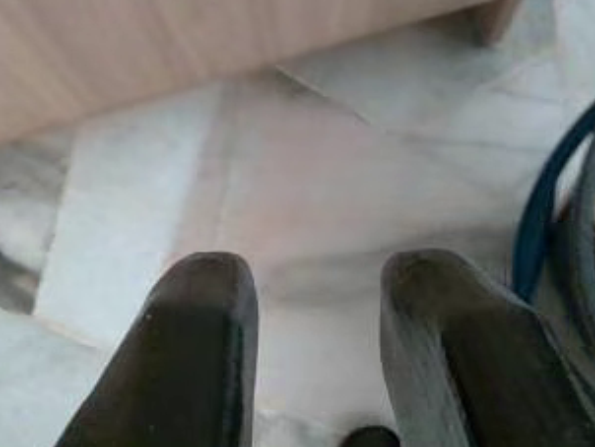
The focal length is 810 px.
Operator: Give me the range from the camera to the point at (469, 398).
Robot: ~67 mm
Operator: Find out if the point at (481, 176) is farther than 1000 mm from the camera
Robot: No
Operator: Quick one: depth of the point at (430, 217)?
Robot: ~721 mm
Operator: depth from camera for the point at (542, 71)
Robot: ~747 mm
